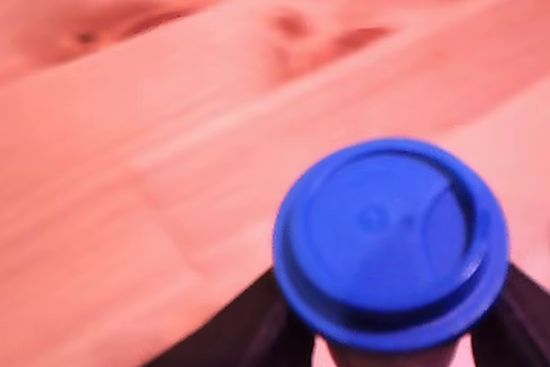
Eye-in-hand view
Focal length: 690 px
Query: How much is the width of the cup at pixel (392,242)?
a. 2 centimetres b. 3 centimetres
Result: b.
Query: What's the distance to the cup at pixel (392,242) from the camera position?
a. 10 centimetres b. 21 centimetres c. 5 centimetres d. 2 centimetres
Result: a.
